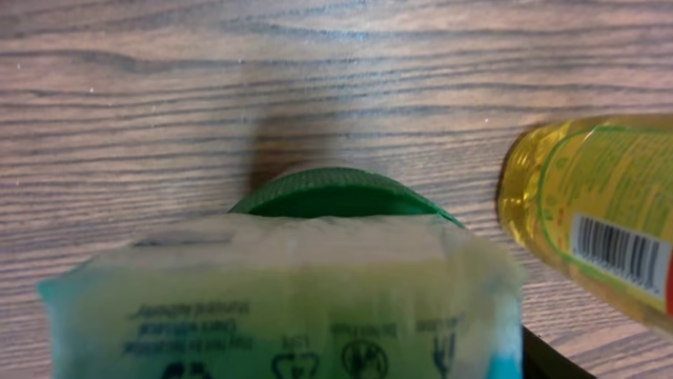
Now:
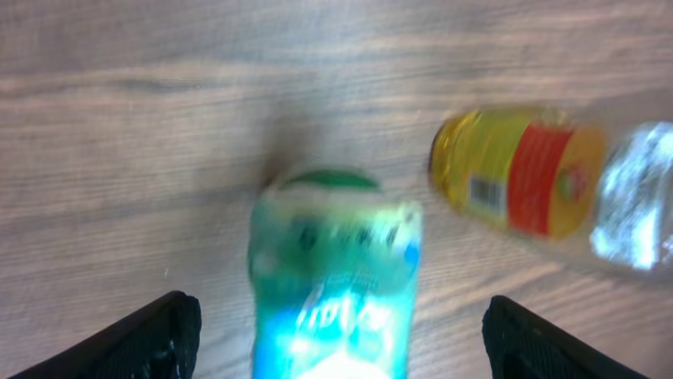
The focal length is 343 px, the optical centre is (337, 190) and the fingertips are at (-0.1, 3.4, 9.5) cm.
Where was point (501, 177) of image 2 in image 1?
[656, 237]
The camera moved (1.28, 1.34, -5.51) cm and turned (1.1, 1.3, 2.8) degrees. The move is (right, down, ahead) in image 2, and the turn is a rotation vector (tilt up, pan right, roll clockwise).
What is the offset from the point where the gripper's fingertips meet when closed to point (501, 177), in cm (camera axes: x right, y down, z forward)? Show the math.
Same point in image 1: (656, 237)
Lens distortion: small
With the camera's turn undone = (656, 237) rotated by (-1.1, -1.3, -2.8) degrees = (645, 228)
Parallax in x = 645 - 501 = 144 px
Pixels from centre = 645 - 337 = 308 px
Depth = (focal length * move right - pixels from centre * move ahead) / parallax = (343 * 1.28 - 308 * (-5.51)) / 144 = (439.04 - (-1697.08)) / 144 = 2136.12 / 144 = 14.8 cm
Right of the camera = (x - centre x) * depth / focal length = (501 - 337) * 14.8 / 343 = 7.1 cm
Down from the camera = (y - centre y) * depth / focal length = (177 - 190) * 14.8 / 343 = -0.6 cm
From the fingertips = (right, down, depth) - fingertips = (7.1, -0.6, 14.8) - (-0.1, 3.4, 9.5) = (7.2, -4.0, 5.3) cm
Would the fingertips close on that exact spot? no
